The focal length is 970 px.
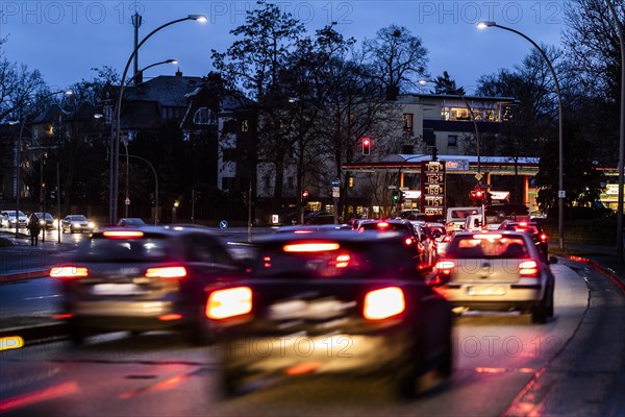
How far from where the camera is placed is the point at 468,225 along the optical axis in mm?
47906

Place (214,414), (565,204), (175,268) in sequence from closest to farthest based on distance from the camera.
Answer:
(214,414)
(175,268)
(565,204)

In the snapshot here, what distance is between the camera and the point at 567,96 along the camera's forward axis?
69.9m

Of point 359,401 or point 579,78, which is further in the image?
point 579,78

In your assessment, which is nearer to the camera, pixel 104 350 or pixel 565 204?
pixel 104 350

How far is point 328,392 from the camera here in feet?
31.7

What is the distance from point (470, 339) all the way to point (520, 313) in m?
2.43

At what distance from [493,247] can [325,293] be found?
7.98 meters

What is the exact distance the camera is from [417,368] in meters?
9.18

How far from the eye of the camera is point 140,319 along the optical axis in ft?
40.5

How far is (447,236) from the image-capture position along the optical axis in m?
46.7

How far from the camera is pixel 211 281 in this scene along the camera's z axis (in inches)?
516

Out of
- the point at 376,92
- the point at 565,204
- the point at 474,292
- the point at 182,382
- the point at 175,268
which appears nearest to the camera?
the point at 182,382

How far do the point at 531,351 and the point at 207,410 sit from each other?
540 cm

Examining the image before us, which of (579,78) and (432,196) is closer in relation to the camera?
(579,78)

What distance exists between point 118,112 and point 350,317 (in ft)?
98.7

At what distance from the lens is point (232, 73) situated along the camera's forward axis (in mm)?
68688

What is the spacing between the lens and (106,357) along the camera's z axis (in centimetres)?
1219

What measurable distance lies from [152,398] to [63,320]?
14.8ft

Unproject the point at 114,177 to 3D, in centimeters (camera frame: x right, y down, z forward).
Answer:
(-787, -122, 3831)

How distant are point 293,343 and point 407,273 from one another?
143cm

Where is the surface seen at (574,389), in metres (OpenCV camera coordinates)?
(2.66, 1.83, 9.80)

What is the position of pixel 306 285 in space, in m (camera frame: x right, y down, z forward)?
(-0.05, 0.72, 9.05)
